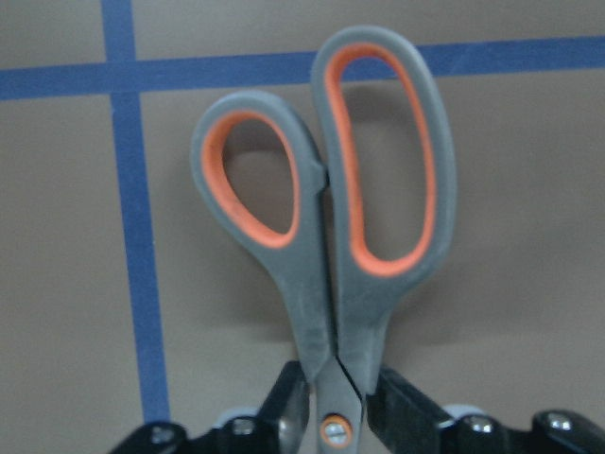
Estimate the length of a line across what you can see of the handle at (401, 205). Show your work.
Physical size ≈ 3.7 cm
Endpoints: (335, 212), (453, 200)
Size in the image = sqrt((453 - 335)^2 + (212 - 200)^2) = 119 px
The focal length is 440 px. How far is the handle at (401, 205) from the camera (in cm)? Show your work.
Depth = focal length * physical size / size in the image = 440 * 3.7 / 119 = 13.7 cm
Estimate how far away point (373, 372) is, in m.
0.137
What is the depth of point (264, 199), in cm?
14.5
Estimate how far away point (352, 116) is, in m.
0.145
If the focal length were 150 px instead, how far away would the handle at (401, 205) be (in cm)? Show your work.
Depth = focal length * physical size / size in the image = 150 * 3.7 / 119 = 4.7 cm
